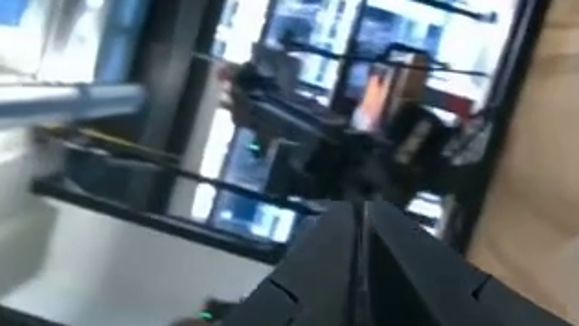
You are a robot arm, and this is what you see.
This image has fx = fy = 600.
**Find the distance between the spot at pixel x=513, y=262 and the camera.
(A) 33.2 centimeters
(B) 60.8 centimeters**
(B) 60.8 centimeters

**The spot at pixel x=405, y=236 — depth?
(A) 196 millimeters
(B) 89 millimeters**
(B) 89 millimeters

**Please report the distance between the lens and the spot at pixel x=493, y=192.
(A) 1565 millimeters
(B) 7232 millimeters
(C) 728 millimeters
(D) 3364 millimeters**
(C) 728 millimeters

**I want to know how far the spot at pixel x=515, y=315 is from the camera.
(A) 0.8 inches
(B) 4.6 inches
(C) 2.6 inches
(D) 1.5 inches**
(C) 2.6 inches

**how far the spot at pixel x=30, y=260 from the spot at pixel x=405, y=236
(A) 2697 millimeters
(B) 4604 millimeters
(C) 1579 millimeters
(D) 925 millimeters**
(B) 4604 millimeters

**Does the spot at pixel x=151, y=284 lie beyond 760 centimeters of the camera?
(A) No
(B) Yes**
(A) No

